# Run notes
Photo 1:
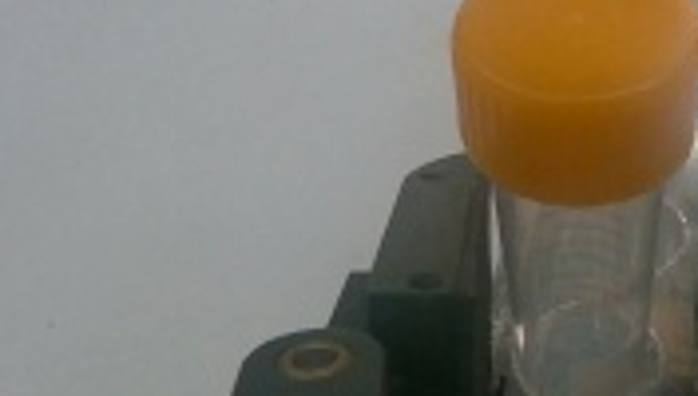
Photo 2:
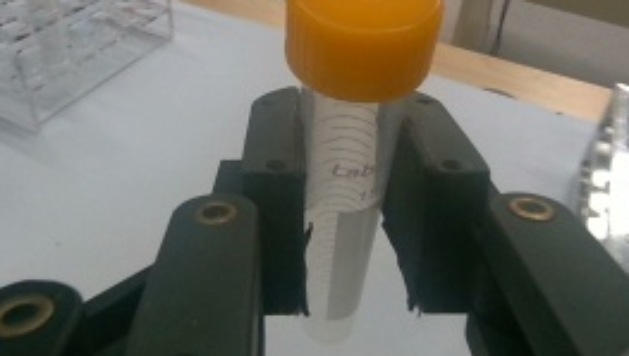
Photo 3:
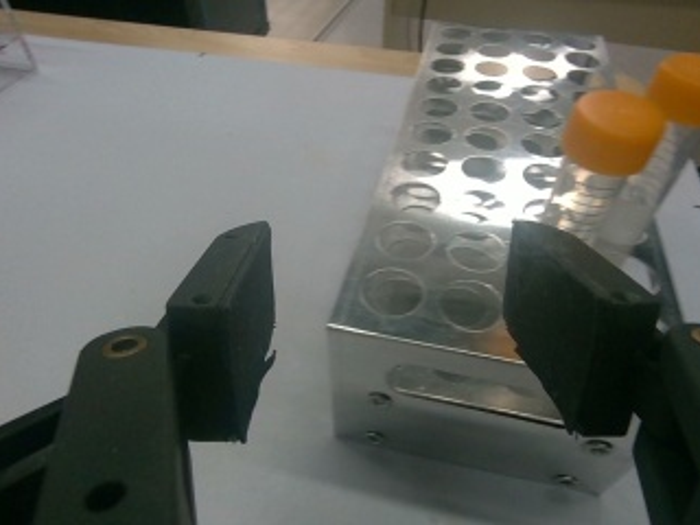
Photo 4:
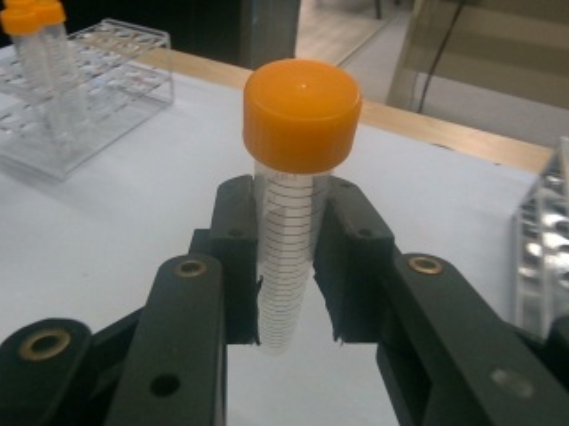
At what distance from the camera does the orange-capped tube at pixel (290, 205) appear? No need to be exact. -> 8 cm
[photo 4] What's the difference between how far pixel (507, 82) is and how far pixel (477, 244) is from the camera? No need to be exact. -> 104 cm
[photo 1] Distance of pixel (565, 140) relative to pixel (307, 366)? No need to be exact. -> 3 cm
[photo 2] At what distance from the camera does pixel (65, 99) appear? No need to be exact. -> 37 cm
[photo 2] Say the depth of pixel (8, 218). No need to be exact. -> 29 cm
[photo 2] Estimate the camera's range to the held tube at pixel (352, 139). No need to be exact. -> 7 cm
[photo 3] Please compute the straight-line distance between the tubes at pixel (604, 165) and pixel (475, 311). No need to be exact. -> 5 cm
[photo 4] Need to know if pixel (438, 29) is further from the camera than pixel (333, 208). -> yes
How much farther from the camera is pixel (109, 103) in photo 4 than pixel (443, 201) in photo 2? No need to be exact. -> 26 cm
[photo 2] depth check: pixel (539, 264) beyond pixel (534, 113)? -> no
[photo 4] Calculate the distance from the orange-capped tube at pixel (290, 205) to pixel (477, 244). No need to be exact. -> 25 cm
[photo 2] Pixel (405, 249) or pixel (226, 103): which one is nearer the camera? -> pixel (405, 249)
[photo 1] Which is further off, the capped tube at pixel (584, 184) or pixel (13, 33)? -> pixel (13, 33)
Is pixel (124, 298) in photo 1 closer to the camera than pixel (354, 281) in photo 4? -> no
